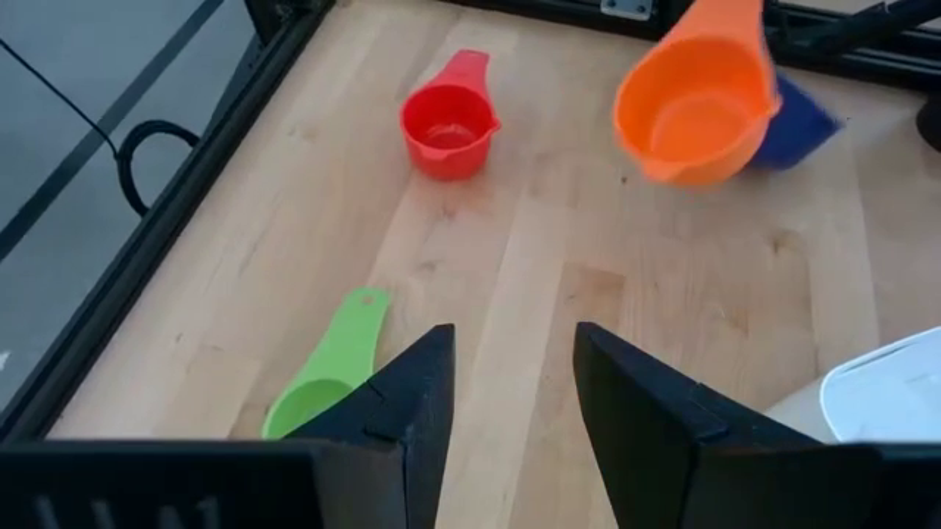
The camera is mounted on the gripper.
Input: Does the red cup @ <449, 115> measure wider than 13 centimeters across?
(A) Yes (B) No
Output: (B)
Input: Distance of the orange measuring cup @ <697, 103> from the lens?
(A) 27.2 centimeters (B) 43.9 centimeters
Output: (A)
